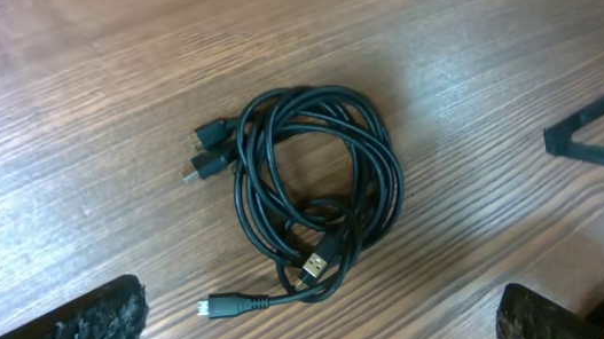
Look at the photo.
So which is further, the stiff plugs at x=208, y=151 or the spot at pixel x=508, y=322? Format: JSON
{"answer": "stiff plugs at x=208, y=151"}
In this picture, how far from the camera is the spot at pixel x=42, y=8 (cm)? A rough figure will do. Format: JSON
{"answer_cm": 24}
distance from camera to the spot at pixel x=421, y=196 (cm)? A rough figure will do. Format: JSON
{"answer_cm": 31}
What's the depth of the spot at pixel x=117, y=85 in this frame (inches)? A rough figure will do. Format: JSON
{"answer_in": 10}
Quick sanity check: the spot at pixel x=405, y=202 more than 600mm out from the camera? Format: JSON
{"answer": false}
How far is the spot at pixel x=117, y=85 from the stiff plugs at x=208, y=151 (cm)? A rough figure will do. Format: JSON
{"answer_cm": 7}
